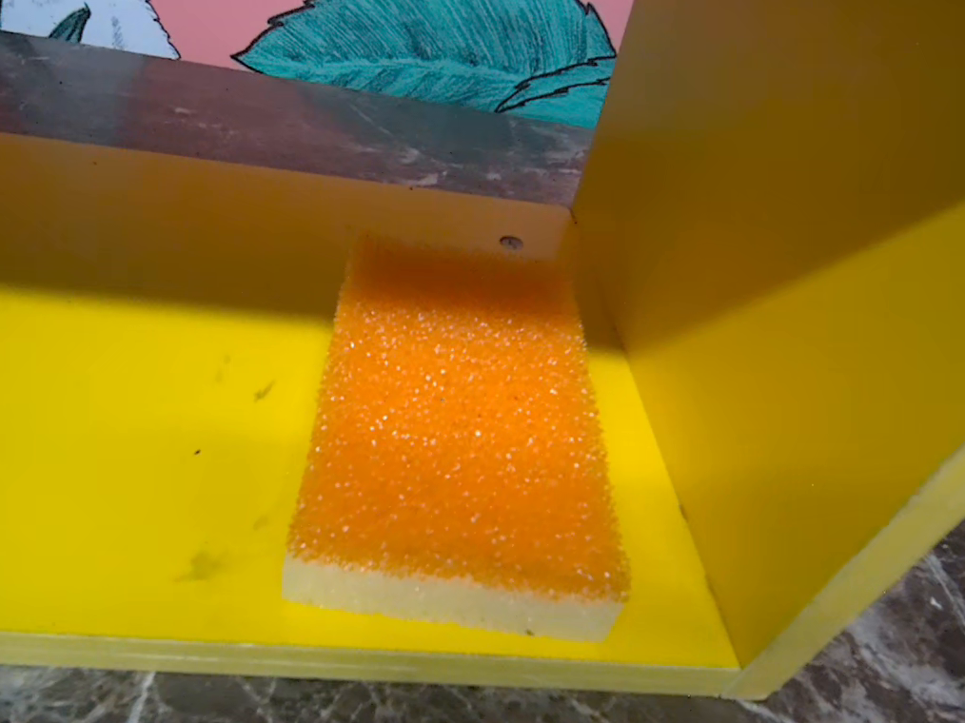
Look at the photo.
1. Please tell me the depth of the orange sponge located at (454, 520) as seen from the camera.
Roughly 5.2 in
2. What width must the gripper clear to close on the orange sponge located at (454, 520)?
Roughly 2.6 in
